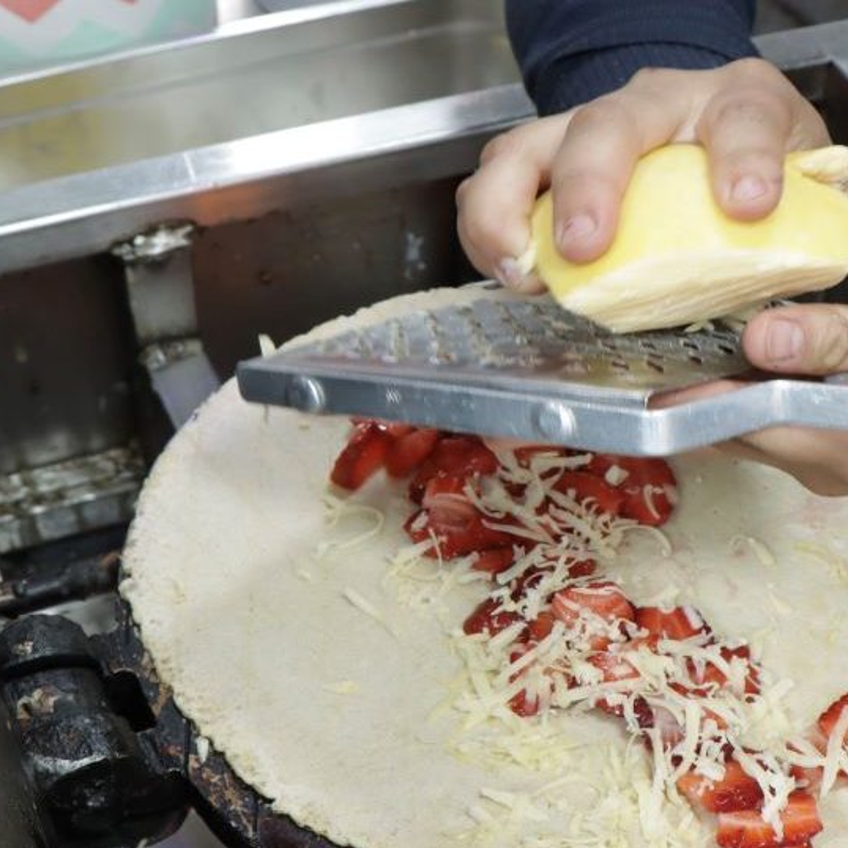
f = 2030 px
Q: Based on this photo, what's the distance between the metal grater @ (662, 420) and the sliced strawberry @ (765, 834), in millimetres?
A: Approx. 201 millimeters.
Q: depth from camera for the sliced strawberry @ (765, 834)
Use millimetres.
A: Approx. 723 millimeters.
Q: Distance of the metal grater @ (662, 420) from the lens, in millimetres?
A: Approx. 590 millimeters.
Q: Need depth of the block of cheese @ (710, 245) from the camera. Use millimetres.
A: Approx. 673 millimeters.
